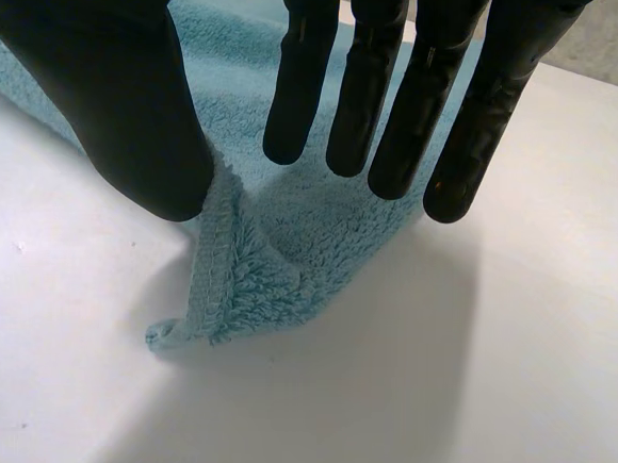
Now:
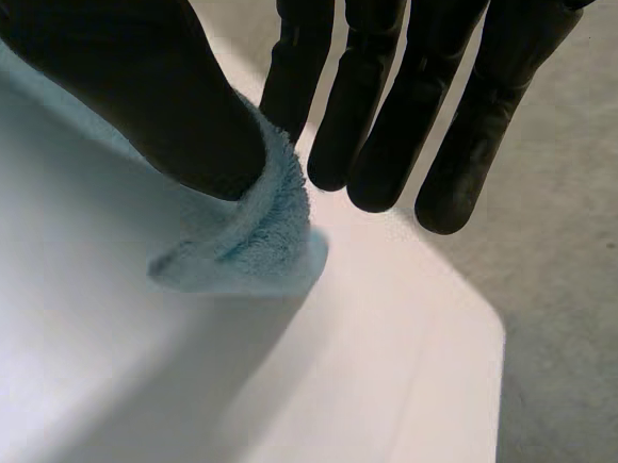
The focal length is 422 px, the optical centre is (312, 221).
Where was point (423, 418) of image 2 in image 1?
out of view
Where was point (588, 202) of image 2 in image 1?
out of view
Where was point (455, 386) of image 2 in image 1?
out of view
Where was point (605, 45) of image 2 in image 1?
out of view
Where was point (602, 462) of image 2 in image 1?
out of view
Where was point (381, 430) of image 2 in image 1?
out of view
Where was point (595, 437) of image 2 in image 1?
out of view
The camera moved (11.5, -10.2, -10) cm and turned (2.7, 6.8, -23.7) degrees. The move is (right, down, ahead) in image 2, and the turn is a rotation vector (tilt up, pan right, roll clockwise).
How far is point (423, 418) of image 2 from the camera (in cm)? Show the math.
Match in image 1: out of view, so can't triangulate
Depth: about 43.6 cm
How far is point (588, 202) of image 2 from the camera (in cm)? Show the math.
Match in image 1: out of view, so can't triangulate
Depth: about 62.6 cm
